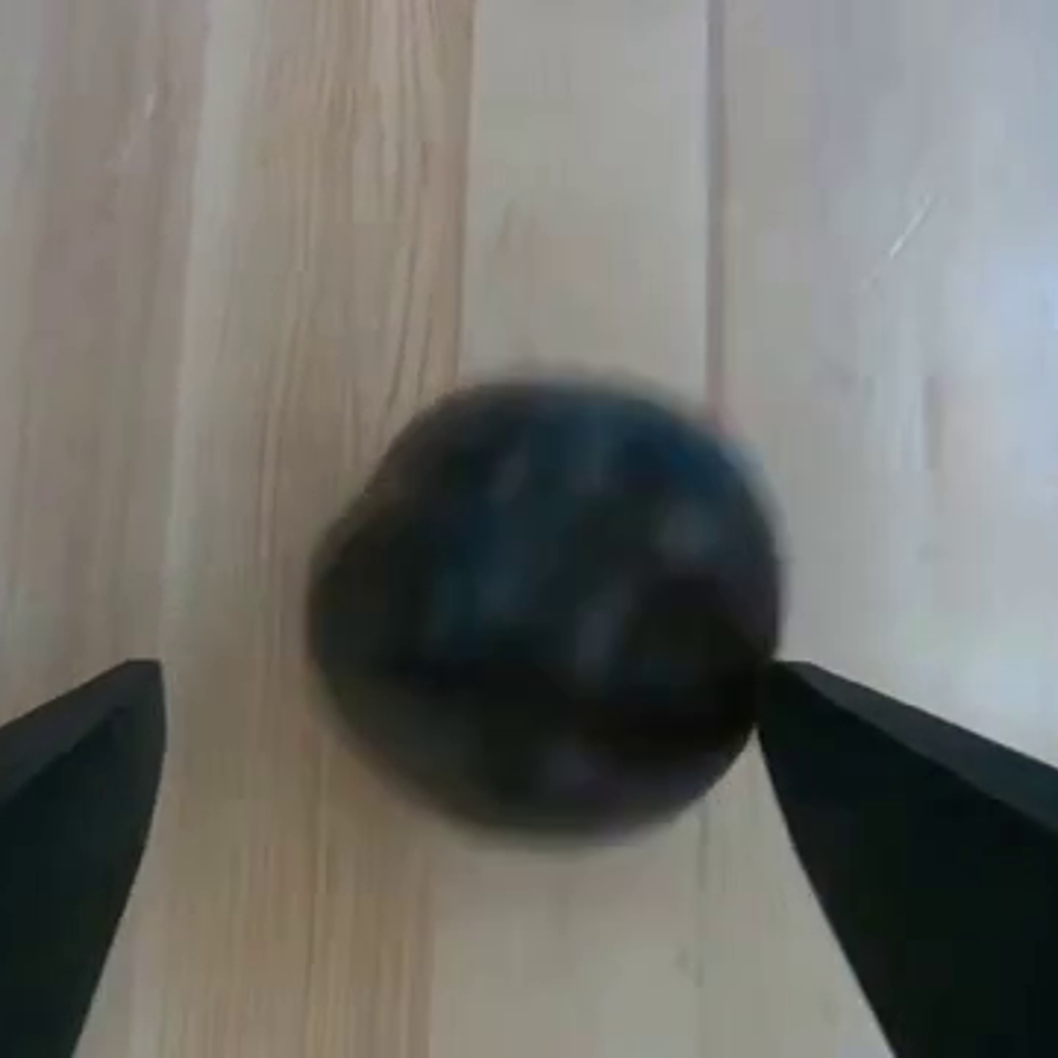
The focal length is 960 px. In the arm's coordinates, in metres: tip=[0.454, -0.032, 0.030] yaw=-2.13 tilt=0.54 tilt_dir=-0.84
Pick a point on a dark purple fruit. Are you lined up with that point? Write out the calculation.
Dark purple fruit: at (551, 603)
Going straight down, the gripper lands at: (482, 704)
Error right in the picture ≈ 0.005 m
Error up in the picture ≈ 0.010 m
Picture right, in the arm's axes = (cos(yaw), sin(yaw)) = (cos(-2.13), sin(-2.13)) = (-0.531, -0.848)
Picture up, in the arm's axes = (-sin(yaw), cos(yaw)) = (0.848, -0.531)
Move = error right · picture right + error up · picture up = 0.005 · (-0.531, -0.848) + 0.010 · (0.848, -0.531) = (0.006, -0.010) m
Goal = tip + move = (0.454, -0.032) + (0.006, -0.010) = (0.460, -0.042) m
Distance to move = √(0.006² + (-0.010)²) = 0.012 m
Lined up (within 0.02 m)? 0.012 < 0.02, so yes
